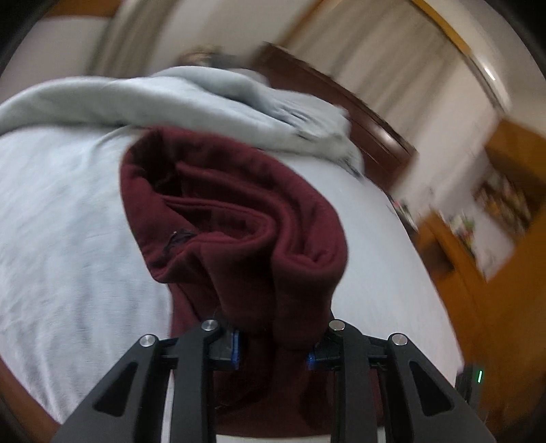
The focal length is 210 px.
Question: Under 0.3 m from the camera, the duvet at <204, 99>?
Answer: nope

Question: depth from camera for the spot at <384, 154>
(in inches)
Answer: Roughly 67.8 in from the viewpoint.

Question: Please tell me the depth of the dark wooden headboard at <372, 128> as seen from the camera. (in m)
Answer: Looks like 1.612 m.

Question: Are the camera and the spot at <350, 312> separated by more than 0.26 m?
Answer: yep

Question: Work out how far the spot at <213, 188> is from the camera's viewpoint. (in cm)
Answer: The camera is 10.5 cm from the spot at <213, 188>.

